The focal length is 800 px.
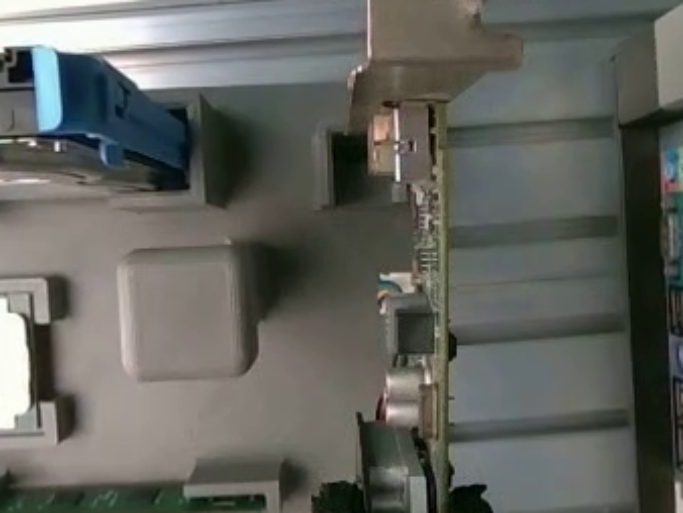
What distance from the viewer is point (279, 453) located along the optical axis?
31.8 cm

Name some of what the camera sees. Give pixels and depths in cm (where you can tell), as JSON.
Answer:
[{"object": "tray", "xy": [287, 388], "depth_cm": 31.7}, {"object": "gpu", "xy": [419, 285]}]

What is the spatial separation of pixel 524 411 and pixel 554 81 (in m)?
0.133

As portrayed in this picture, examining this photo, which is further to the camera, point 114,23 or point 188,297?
point 114,23

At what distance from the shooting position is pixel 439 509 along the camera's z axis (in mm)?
142

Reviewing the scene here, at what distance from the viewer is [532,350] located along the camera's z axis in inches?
12.64

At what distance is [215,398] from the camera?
12.50 inches

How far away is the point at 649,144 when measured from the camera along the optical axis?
0.300 meters

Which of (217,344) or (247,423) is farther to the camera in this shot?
(247,423)

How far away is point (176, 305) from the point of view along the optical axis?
175 millimetres

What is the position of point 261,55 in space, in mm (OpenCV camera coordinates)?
(-32, -80, 319)

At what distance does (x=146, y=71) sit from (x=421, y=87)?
204 millimetres

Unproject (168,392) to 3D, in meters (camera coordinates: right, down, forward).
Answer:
(-0.069, 0.054, 0.317)

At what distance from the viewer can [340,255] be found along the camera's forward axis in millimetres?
315

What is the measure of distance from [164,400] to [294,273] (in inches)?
2.86

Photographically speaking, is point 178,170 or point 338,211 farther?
point 338,211

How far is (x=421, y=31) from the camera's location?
0.129 meters

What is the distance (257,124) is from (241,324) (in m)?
0.154
